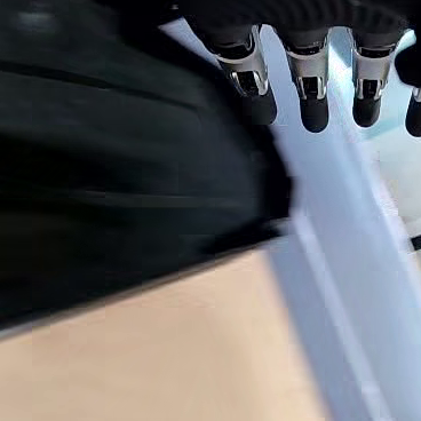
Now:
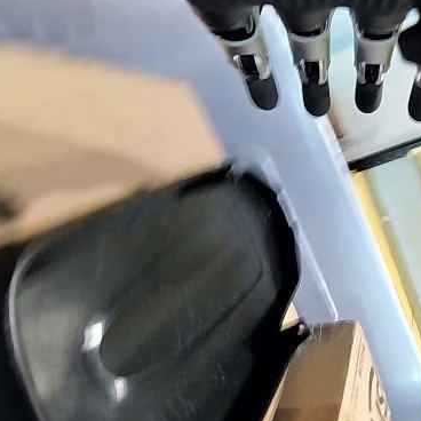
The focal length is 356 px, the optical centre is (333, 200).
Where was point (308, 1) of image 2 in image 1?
on the gripper
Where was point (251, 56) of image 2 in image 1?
on the gripper
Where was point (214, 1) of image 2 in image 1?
on the gripper
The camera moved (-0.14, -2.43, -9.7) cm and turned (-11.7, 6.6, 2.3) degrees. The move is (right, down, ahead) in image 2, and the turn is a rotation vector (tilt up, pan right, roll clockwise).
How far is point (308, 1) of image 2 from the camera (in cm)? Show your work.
Match in image 1: it moves with the camera, so can't triangulate
Estimated depth ≈ 7.6 cm
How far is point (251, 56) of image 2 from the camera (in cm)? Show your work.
Match in image 1: it moves with the camera, so can't triangulate
Estimated depth ≈ 14.6 cm
